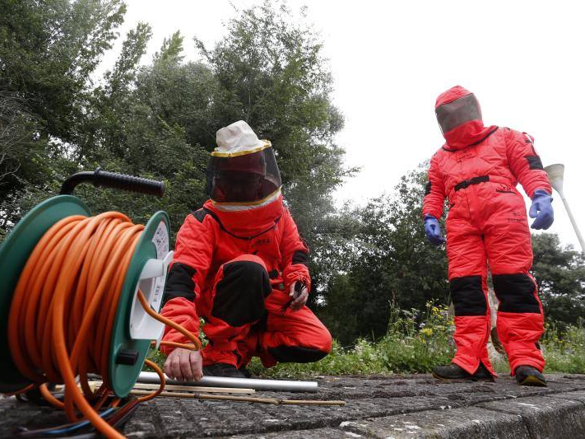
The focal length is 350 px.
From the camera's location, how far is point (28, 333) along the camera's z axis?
2.66 ft

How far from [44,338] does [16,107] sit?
15293 mm

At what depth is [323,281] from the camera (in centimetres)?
1803

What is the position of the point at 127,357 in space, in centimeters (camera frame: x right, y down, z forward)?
(-41, 35, 89)

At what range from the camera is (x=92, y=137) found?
1524 centimetres

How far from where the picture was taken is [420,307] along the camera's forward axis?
19002 mm

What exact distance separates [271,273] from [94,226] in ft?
5.30

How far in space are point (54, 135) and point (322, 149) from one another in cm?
1143

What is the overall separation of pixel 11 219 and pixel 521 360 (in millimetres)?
14080

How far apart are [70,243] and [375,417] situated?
107 cm

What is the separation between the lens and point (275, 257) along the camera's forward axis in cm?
250

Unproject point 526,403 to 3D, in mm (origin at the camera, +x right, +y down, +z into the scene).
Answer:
(1049, 823, 1550)

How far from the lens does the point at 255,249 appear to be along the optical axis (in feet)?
7.86

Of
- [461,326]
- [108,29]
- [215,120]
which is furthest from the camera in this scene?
[108,29]

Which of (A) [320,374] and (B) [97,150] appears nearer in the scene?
(A) [320,374]

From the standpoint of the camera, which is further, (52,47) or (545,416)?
(52,47)

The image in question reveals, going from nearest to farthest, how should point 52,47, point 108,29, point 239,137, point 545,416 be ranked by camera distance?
point 545,416, point 239,137, point 52,47, point 108,29

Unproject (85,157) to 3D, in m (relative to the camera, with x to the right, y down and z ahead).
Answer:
(-6.53, -1.95, 11.18)

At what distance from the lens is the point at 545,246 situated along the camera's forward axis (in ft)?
90.4

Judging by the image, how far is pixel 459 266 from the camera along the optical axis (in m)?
2.80

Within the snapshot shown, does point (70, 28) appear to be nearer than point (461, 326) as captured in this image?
No

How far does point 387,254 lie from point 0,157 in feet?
59.7

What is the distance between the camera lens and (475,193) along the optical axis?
2.86 m
